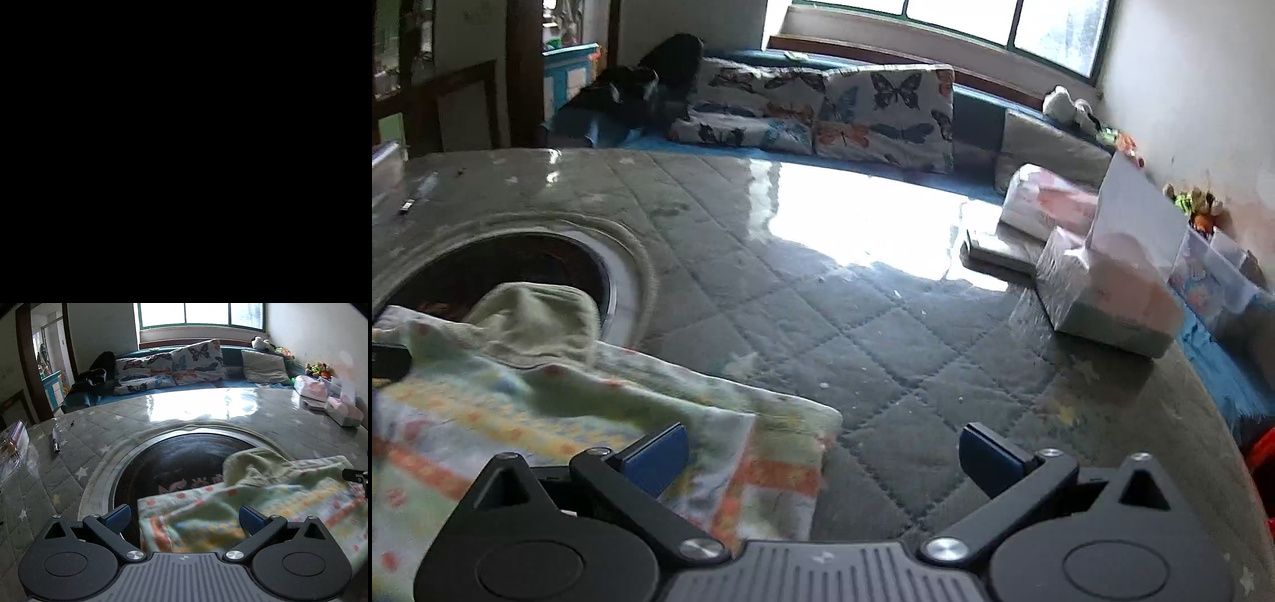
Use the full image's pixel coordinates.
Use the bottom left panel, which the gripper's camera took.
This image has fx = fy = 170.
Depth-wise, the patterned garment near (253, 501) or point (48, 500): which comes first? The patterned garment near (253, 501)
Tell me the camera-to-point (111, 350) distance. 1489 mm
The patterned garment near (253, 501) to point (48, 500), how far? 279 mm
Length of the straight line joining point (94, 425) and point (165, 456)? 216 mm
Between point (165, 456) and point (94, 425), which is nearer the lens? Point (165, 456)
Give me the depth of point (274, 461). 216 mm
